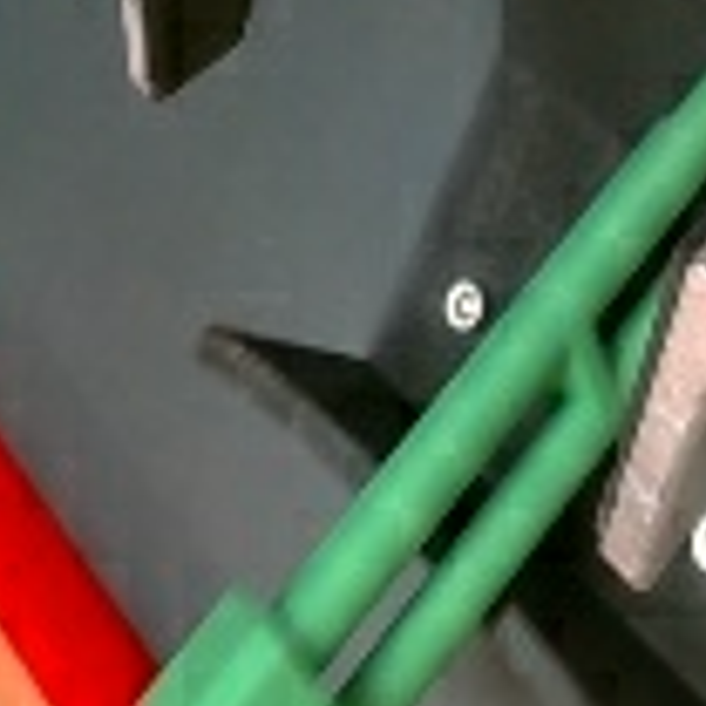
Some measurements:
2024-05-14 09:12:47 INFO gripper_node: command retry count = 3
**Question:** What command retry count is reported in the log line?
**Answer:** The reported command retry count is 3.

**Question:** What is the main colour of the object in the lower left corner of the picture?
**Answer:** Bright red.

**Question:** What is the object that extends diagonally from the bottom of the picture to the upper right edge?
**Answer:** It is a green structure made of parallel bars joined by a short crosspiece.

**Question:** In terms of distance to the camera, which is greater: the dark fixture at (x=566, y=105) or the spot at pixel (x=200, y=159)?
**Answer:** The spot at pixel (x=200, y=159).

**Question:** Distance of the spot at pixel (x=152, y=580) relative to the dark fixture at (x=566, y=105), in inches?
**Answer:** 6.6 inches.

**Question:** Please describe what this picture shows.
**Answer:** The picture is a blurry close-up of green parallel bars running diagonally across a grey surface, with dark angular pieces around them and a red object in the lower left corner.

